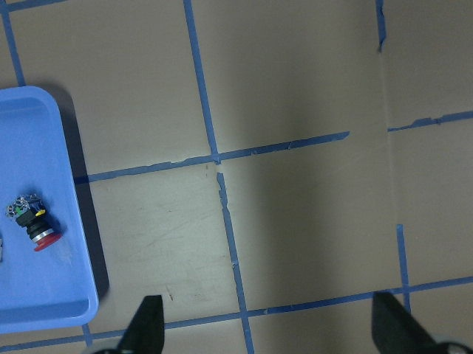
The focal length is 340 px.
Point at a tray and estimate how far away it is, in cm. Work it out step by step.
Position in the image: (44, 133)
Endpoints: (49, 94), (49, 327)
Size in the image = 327 - 94 = 233 px
True size ≈ 32.7 cm
Depth = focal length · true size / size in the image = 340 · 32.7 / 233 = 47.7 cm
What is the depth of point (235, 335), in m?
0.518
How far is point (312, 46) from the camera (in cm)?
45.0
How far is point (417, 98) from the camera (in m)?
0.460
